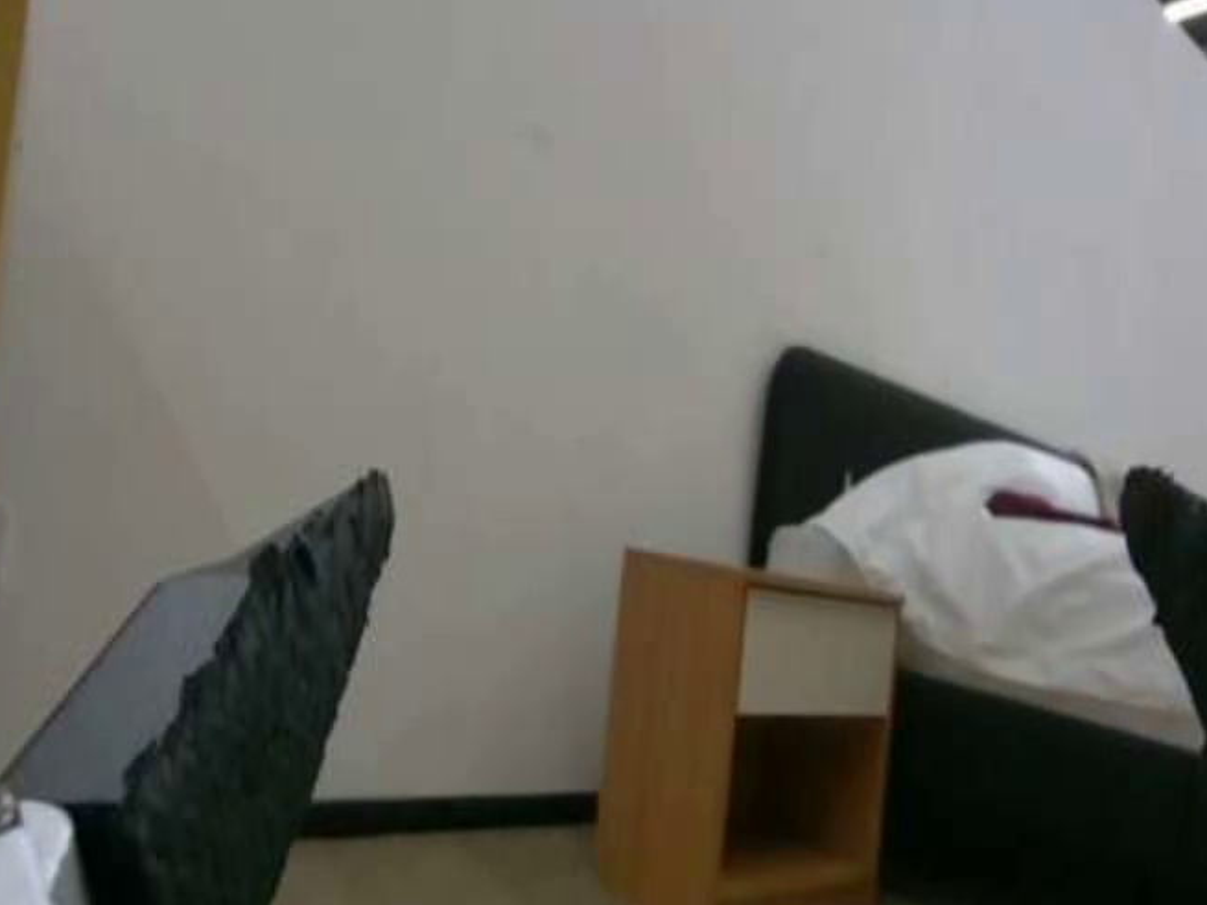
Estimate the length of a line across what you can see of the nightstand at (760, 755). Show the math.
Actual size ~ 49.0 cm
Edge pixels: (606, 743), (885, 766)
Apparent size = sqrt((885 - 606)**2 + (766 - 743)**2) = 280 px
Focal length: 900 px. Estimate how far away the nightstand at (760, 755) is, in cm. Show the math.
Depth = focal length * actual size / apparent size = 900 * 49.0 / 280 = 157.5 cm
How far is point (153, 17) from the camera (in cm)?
133.6
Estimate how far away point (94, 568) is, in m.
1.322
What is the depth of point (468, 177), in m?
1.626
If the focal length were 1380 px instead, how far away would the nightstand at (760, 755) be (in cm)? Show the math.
Depth = focal length * actual size / apparent size = 1380 * 49.0 / 280 = 241.5 cm
